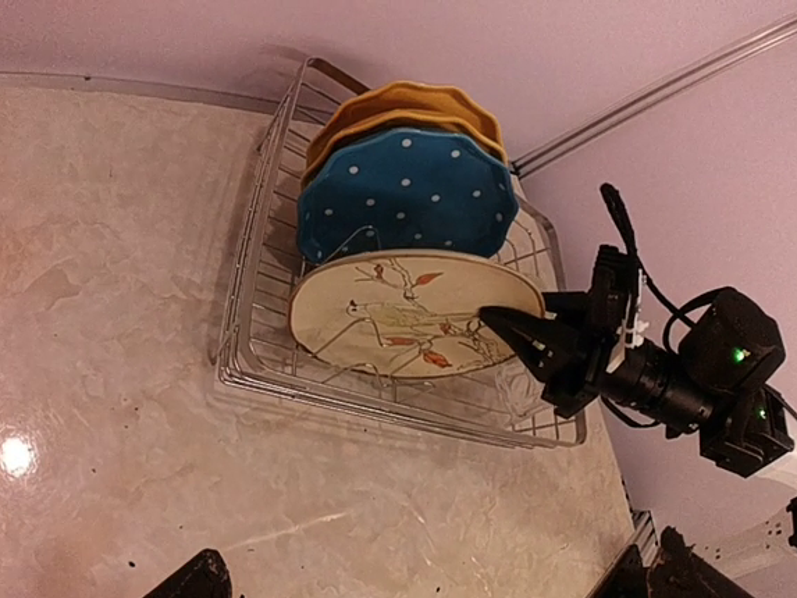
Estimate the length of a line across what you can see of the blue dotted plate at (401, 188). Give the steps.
Real span ≈ 17.8 cm
Opposite edges: (300, 197), (510, 190)
Apparent span = sqrt((510 - 300)^2 + (197 - 190)^2) = 210 px
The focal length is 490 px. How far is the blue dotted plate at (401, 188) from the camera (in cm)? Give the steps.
Depth = focal length * real span / apparent span = 490 * 17.8 / 210 = 41.5 cm
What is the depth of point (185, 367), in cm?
34.2
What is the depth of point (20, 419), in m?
0.238
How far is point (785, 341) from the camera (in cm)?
67.4
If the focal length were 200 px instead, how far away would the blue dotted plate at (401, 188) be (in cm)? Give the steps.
Depth = focal length * real span / apparent span = 200 * 17.8 / 210 = 17.0 cm
